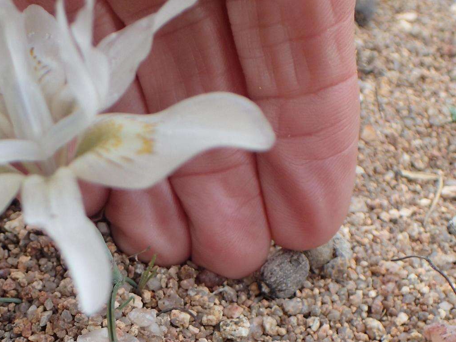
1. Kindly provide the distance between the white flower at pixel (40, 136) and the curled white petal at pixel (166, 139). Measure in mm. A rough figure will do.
15
